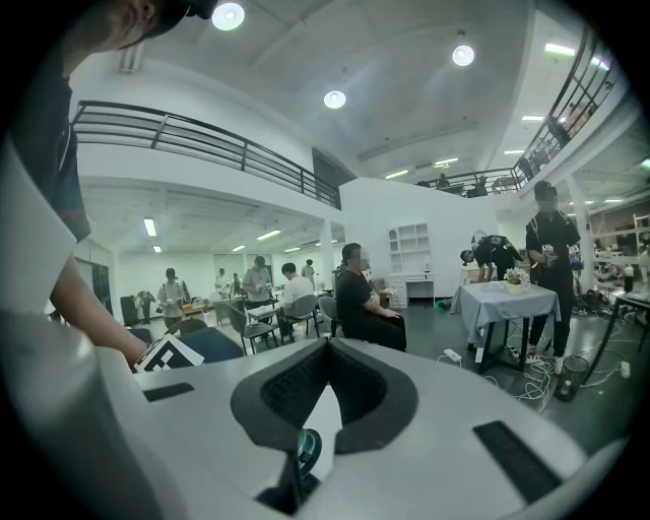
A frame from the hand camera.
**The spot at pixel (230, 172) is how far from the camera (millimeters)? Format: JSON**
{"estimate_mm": 2350}

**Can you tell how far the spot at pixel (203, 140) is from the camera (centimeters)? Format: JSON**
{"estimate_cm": 202.5}

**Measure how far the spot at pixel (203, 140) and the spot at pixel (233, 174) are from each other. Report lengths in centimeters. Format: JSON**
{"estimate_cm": 100.3}

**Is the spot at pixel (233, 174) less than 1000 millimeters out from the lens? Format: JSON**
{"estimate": false}

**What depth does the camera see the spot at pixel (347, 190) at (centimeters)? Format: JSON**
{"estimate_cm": 483.7}

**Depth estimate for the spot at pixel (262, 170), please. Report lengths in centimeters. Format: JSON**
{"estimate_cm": 310.6}

